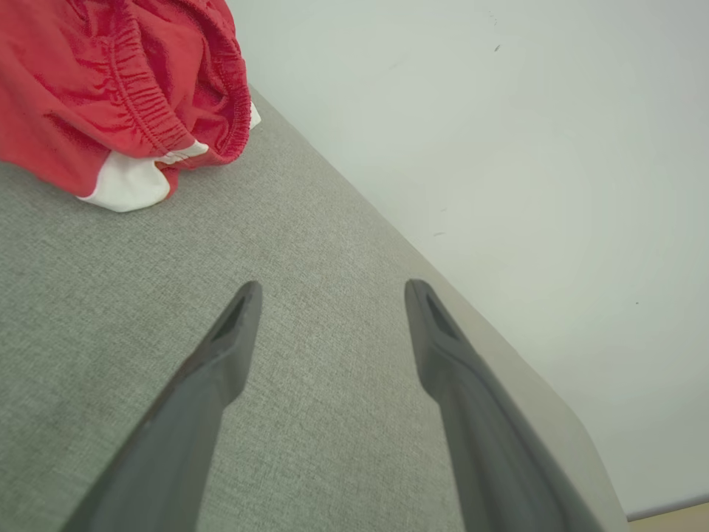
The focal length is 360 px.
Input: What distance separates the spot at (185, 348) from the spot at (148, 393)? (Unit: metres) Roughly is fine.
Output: 0.03 meters
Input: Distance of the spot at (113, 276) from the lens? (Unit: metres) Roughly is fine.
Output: 0.16 meters
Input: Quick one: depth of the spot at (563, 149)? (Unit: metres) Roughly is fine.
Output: 0.58 meters
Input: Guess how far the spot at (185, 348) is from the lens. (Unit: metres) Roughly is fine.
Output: 0.17 meters
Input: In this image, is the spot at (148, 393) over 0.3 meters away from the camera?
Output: No
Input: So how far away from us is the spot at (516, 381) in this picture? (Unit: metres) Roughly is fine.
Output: 0.49 meters
